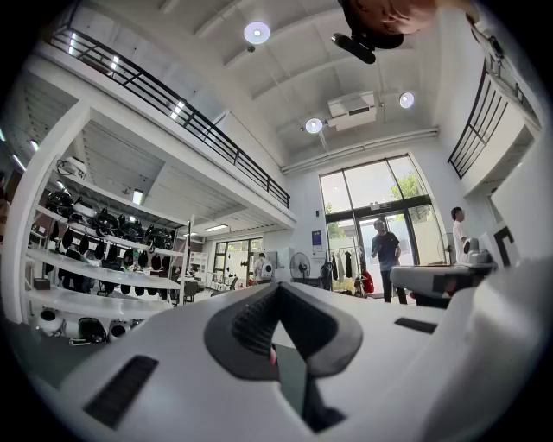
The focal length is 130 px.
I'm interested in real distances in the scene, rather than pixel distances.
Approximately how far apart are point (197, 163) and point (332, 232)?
12.698 ft

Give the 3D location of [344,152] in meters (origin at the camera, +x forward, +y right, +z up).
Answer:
(3.916, 2.320, 2.335)

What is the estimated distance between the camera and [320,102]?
3.149m

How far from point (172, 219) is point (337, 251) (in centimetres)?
379.5

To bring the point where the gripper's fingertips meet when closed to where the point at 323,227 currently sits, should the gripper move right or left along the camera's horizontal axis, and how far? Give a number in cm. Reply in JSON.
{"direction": "right", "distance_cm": 144.5}

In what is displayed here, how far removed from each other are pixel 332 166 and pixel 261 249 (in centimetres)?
408.3

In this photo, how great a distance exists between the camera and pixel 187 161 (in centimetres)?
154.6

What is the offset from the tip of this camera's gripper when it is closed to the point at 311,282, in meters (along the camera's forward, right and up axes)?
(3.305, 0.968, -1.721)

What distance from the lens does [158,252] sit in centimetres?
117.4

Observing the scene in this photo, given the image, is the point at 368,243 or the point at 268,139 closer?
the point at 368,243

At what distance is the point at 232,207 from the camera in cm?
333.4

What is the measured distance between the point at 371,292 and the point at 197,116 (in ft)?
17.724

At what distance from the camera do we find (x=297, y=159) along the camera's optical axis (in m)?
5.049

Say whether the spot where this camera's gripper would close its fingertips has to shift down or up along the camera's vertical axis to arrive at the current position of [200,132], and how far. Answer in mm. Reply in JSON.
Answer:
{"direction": "up", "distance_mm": 1640}

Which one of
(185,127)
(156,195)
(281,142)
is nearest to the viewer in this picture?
(185,127)

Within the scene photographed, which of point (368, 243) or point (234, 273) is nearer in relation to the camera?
point (368, 243)

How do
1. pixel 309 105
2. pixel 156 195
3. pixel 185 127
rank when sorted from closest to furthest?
pixel 185 127 < pixel 156 195 < pixel 309 105

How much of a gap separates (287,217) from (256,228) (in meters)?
1.584

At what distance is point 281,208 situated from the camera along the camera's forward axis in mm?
3641

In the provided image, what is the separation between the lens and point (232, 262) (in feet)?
17.841

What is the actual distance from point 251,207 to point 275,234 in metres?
1.979

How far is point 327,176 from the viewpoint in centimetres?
461.3

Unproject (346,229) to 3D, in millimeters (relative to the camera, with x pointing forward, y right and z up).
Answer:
(3742, 2127, -284)

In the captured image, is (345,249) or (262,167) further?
(262,167)

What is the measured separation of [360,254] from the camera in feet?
10.792

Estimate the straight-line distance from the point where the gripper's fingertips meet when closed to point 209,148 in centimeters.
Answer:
230.6

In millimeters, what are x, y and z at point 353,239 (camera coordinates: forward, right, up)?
(3413, 2205, -563)
